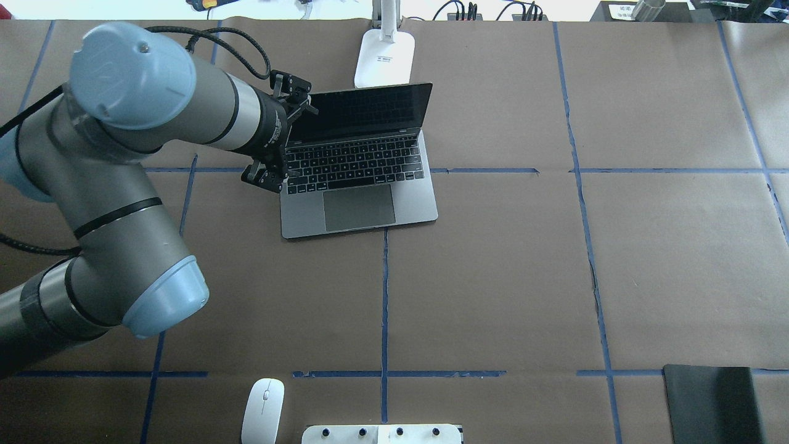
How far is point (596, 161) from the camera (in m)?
0.905
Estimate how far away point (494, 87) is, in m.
0.976
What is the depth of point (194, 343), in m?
0.770
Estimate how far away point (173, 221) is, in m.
0.393
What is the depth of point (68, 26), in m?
1.028
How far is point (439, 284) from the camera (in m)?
0.815
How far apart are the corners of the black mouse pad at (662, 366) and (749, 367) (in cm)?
15.0
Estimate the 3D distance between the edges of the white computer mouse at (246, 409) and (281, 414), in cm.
5.8
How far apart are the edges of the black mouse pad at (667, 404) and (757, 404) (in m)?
0.146
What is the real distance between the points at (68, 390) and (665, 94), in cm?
132.6
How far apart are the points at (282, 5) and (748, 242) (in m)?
1.249
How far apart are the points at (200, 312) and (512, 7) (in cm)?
108.9
